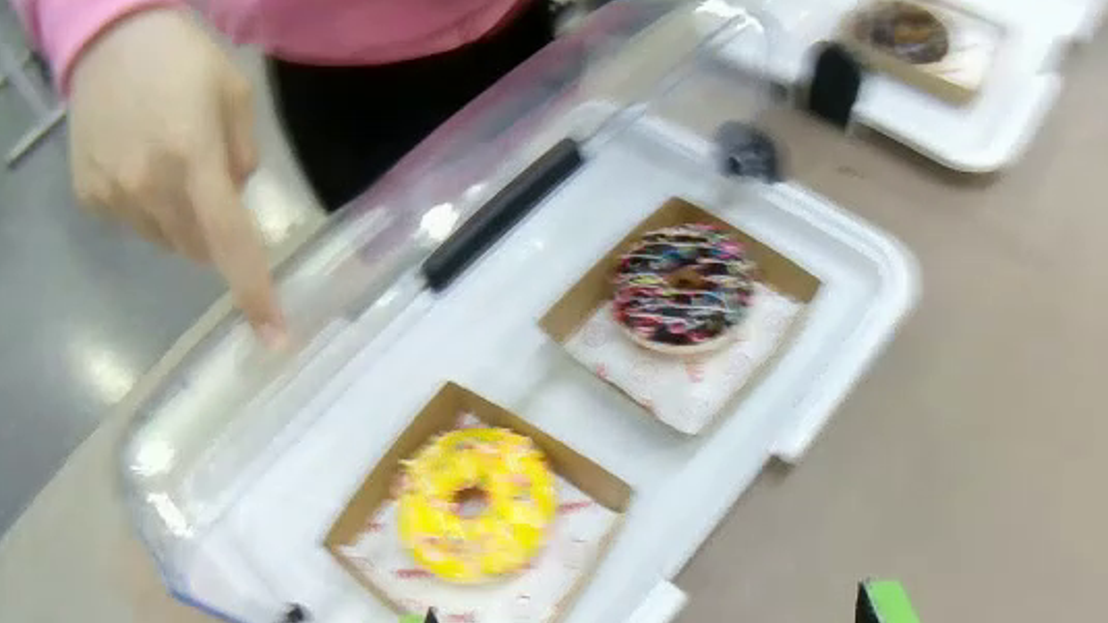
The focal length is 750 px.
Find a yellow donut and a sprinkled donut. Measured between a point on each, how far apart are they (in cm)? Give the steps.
Yellow donut: at (479, 487), depth ≈ 42.8 cm
Sprinkled donut: at (682, 286), depth ≈ 46.8 cm
Difference in the image plane ≈ 17.1 cm
Depth difference = 46.8 − 42.8 = 4.0 cm
Distance = √(difference in the image plane² + depth difference²) = √(17.1² + 4.0²) = 17.6 cm
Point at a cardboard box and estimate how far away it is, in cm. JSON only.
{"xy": [957, 75], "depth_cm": 59.8}
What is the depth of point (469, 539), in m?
0.405
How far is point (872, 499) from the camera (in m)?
0.440
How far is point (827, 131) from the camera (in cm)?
58.7
